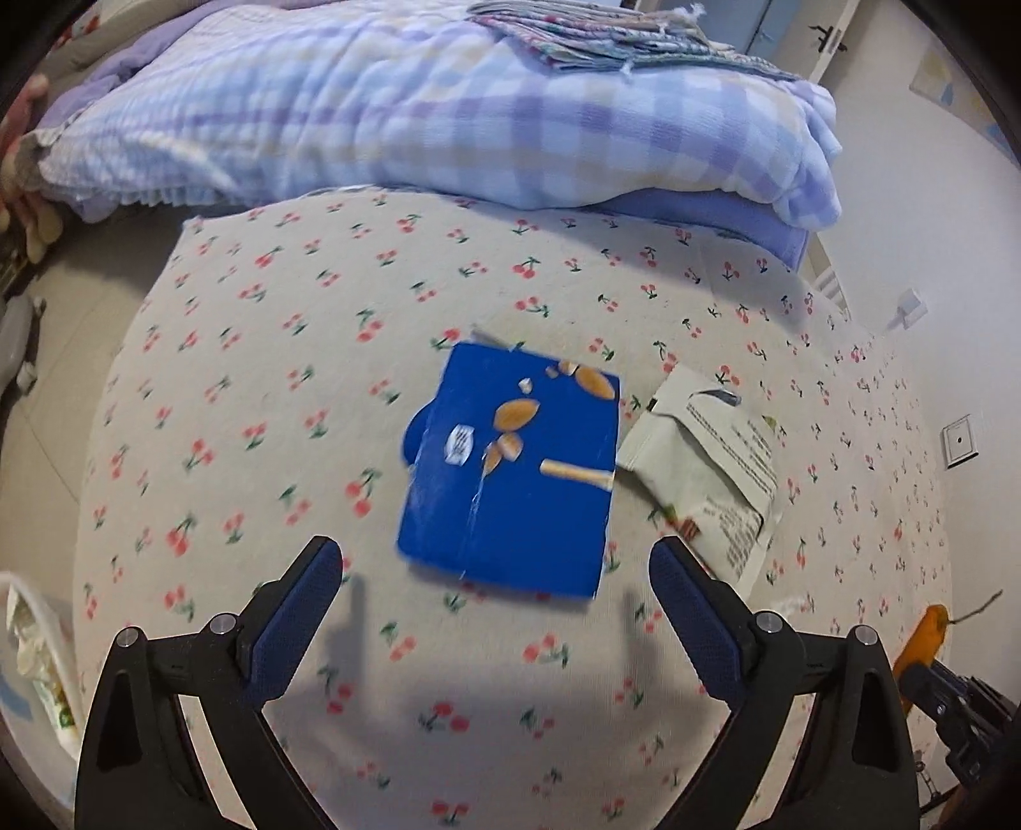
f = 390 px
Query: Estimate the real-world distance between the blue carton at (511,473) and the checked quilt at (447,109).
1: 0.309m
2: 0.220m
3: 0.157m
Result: 2: 0.220m
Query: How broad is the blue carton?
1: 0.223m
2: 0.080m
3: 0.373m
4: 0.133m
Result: 2: 0.080m
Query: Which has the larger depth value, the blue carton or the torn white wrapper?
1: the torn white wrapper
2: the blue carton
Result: 1: the torn white wrapper
